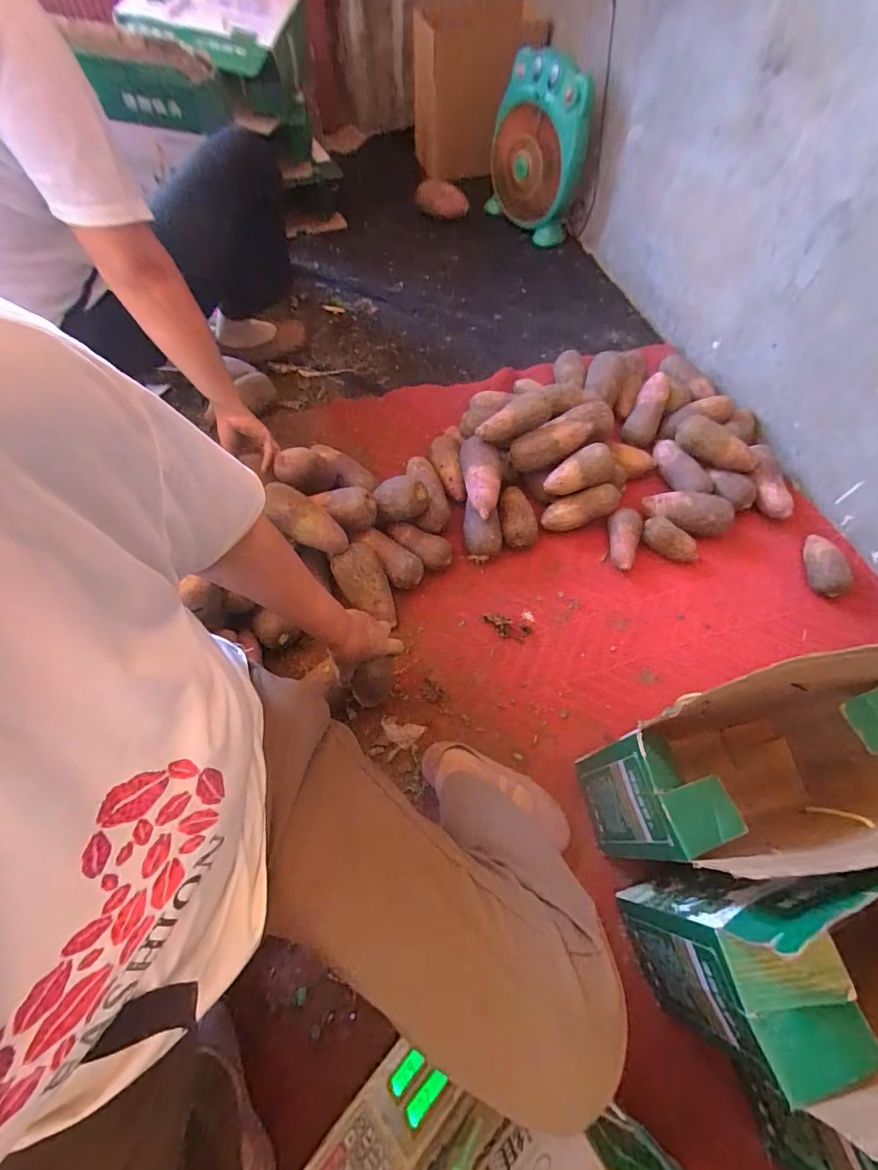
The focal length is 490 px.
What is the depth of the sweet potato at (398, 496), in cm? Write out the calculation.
Edge pixels: (373, 498), (429, 498)
Physical span ≈ 10.3 cm
Apparent span = 429 - 373 = 56 px
Distance from the camera = focal length * physical span / apparent span = 490 * 10.3 / 56 = 90.1 cm
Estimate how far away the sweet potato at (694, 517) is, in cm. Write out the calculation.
Edge pixels: (641, 507), (734, 520)
Physical span ≈ 18.7 cm
Apparent span = sqrt((734 - 641)^2 + (520 - 507)^2) = 94 px
Distance from the camera = focal length * physical span / apparent span = 490 * 18.7 / 94 = 97.5 cm
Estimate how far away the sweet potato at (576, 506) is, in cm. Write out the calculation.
Edge pixels: (540, 523), (621, 496)
Physical span ≈ 16.8 cm
Apparent span = sqrt((621 - 540)^2 + (523 - 496)^2) = 85 px
Distance from the camera = focal length * physical span / apparent span = 490 * 16.8 / 85 = 96.8 cm
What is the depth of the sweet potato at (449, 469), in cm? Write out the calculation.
Edge pixels: (452, 427), (460, 503)
Physical span ≈ 15.8 cm
Apparent span = sqrt((460 - 452)^2 + (503 - 427)^2) = 76 px
Distance from the camera = focal length * physical span / apparent span = 490 * 15.8 / 76 = 101.9 cm
